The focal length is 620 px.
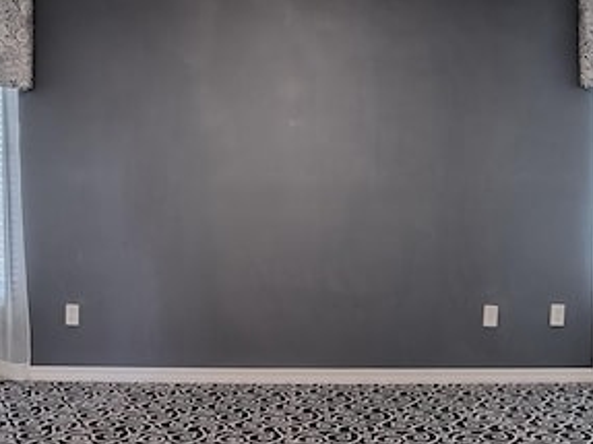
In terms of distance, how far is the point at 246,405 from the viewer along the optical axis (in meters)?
3.33

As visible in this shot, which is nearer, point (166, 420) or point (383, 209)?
point (166, 420)

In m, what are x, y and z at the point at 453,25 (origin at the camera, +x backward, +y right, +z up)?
(-3.77, 0.96, 1.20)

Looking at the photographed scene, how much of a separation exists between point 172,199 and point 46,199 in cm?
79

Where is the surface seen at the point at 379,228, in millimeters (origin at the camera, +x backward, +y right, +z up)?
(-3811, 515, -38)

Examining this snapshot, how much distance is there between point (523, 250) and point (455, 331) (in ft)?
2.12

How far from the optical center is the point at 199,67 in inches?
151

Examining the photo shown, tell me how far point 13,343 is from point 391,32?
2999 mm

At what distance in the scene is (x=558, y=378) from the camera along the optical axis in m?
3.72

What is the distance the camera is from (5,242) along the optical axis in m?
3.88

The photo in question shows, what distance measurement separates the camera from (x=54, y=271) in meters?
3.91

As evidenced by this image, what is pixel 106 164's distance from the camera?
389 centimetres

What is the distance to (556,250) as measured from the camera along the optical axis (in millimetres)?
3745

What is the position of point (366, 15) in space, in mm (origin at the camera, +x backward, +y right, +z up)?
(-3795, 436, 1263)

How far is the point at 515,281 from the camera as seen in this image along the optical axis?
376 cm

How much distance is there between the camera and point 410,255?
150 inches

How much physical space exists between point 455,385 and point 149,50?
9.06 ft

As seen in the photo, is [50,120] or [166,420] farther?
[50,120]

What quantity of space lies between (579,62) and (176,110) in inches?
96.8

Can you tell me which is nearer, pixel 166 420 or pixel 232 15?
pixel 166 420

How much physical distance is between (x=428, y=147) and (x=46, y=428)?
2595 mm
